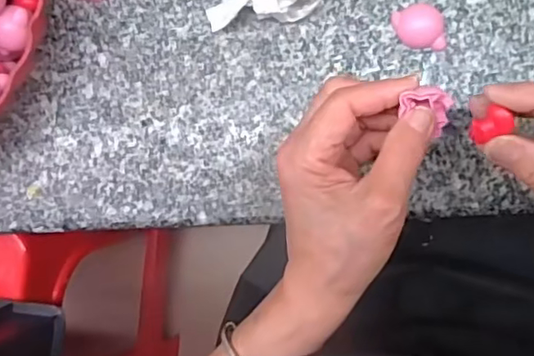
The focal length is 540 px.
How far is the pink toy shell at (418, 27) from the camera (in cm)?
35.1
